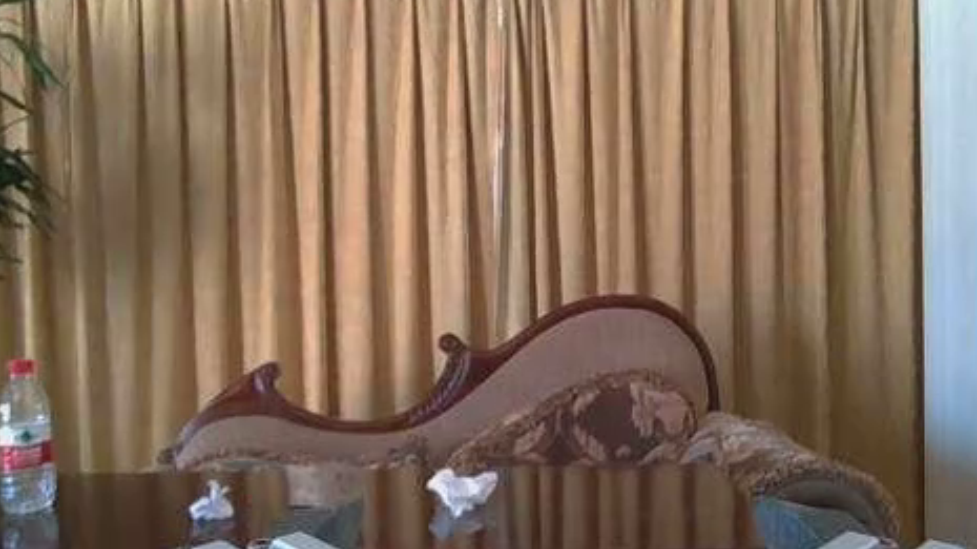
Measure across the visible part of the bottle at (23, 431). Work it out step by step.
Physical span ~ 21.0 cm
Endpoints: (17, 358), (30, 511)
Apparent span = sqrt((30 - 17)**2 + (511 - 358)**2) = 154 px
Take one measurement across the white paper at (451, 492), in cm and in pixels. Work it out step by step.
Physical span ~ 7.9 cm
Endpoints: (431, 492), (487, 494)
Apparent span = sqrt((487 - 431)**2 + (494 - 492)**2) = 56 px
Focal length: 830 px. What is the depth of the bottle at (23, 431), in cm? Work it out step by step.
Distance = focal length * physical span / apparent span = 830 * 21.0 / 154 = 113.2 cm
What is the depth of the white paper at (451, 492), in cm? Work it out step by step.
Distance = focal length * physical span / apparent span = 830 * 7.9 / 56 = 117.1 cm
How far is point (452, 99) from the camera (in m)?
3.025
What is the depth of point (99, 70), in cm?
304.1
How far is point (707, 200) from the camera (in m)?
3.101
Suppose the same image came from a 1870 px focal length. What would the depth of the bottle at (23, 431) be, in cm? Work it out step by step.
Distance = focal length * physical span / apparent span = 1870 * 21.0 / 154 = 255.0 cm
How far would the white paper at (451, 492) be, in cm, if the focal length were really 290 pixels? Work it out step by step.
Distance = focal length * physical span / apparent span = 290 * 7.9 / 56 = 40.9 cm
